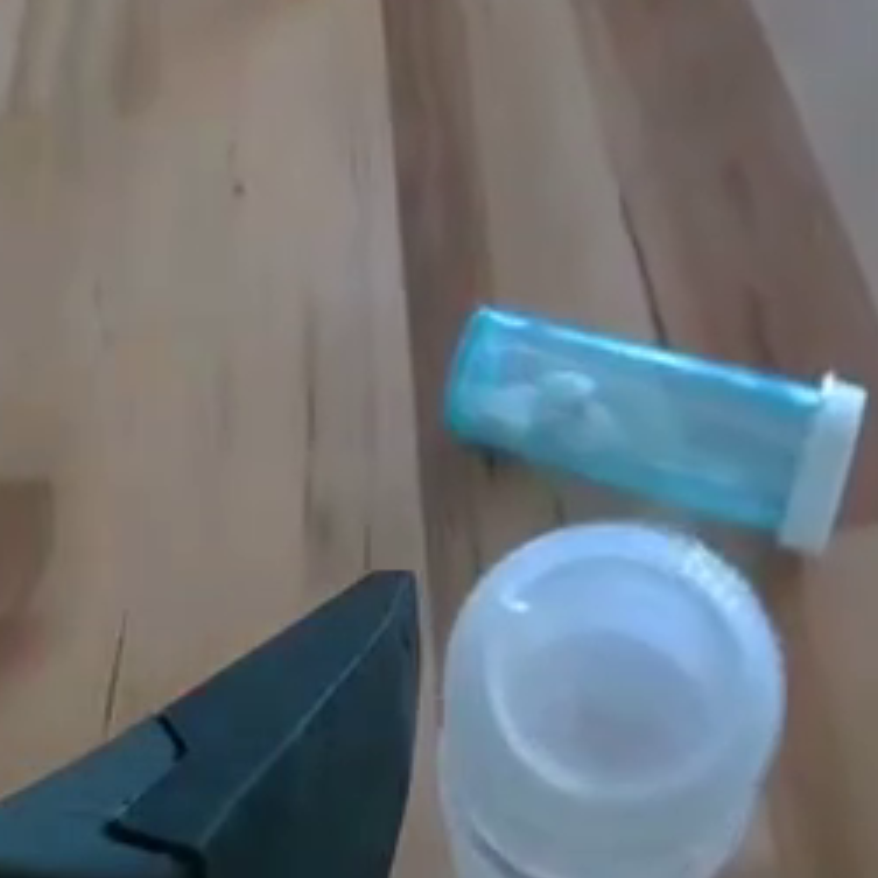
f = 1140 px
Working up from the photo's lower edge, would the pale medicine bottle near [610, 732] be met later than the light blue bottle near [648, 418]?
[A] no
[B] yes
A
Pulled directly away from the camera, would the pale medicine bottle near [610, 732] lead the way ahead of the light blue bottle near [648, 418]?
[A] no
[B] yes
A
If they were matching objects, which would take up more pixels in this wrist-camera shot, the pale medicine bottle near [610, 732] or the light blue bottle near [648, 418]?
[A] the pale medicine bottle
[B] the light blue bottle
A
